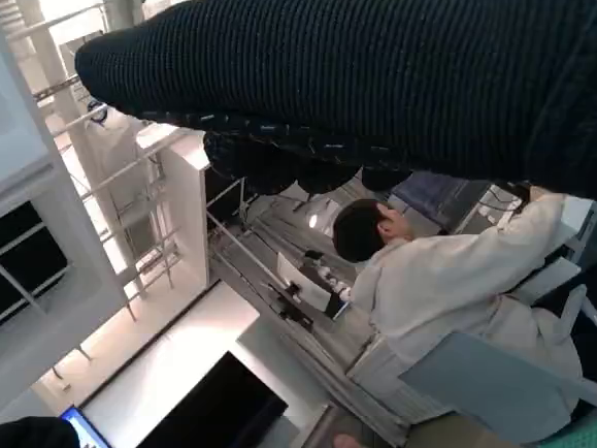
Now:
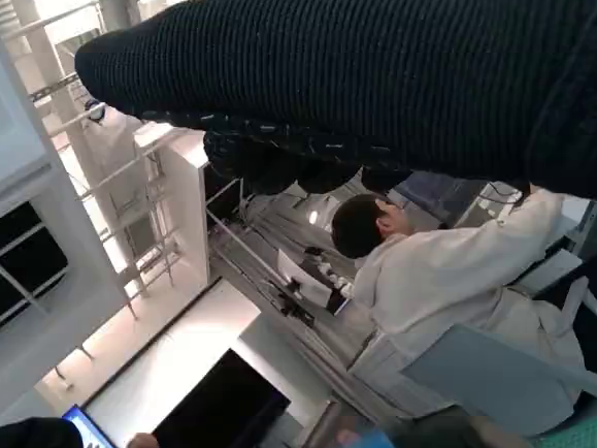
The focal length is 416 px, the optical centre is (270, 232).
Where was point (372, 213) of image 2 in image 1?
[373, 218]
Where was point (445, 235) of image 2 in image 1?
[446, 241]
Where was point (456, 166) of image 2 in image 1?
on the gripper
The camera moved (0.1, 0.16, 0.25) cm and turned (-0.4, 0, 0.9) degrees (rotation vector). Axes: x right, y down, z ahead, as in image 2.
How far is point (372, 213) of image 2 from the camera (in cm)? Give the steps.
Match in image 1: (373, 218)
Lens distortion: small
Corrected for the turn = (373, 218) rotated by (0.4, 0, -0.9) degrees = (373, 213)
Shift in x = 373 − 372 = 1 px, too small to triangulate
Depth ≈ 123.6 cm
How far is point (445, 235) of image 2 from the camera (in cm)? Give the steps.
Match in image 1: (446, 241)
Lens distortion: small
Corrected for the turn = (446, 241) rotated by (0.4, 0, -0.9) degrees = (446, 235)
Shift in x = 446 − 445 = 1 px, too small to triangulate
Depth ≈ 100.1 cm
